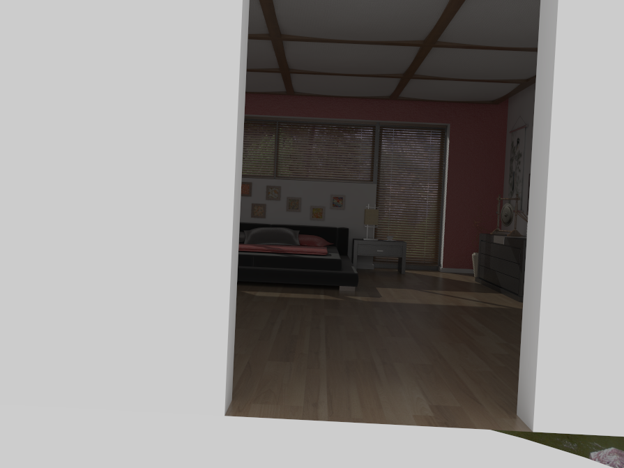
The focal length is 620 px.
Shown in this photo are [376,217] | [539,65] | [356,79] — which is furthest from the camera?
[376,217]

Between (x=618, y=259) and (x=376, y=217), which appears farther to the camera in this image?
(x=376, y=217)

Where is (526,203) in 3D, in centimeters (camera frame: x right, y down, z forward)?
(268, -38, 774)

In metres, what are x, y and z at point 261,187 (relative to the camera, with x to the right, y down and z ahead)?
(-0.71, -0.65, 8.68)

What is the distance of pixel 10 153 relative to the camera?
7.85 feet

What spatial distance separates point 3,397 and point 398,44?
4499 millimetres

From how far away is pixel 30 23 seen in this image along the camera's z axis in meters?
2.37

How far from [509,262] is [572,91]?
4364 millimetres

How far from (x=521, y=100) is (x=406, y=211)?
2.17 metres

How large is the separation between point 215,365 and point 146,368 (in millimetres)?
270

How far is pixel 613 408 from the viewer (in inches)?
94.5

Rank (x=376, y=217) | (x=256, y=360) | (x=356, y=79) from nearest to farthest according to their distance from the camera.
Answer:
(x=256, y=360)
(x=356, y=79)
(x=376, y=217)

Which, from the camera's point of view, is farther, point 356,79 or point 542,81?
point 356,79

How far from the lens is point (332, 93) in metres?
8.12

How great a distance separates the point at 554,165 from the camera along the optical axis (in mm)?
2364

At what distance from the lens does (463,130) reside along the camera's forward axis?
8699 mm

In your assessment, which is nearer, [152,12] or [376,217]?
[152,12]

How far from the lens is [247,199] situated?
8.69 meters

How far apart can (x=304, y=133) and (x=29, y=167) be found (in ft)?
22.0

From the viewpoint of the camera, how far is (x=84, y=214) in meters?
2.40

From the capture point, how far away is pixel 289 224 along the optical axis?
856 centimetres

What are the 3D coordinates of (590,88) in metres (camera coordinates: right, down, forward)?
(1.06, -0.55, 2.35)

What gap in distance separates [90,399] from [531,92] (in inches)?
269
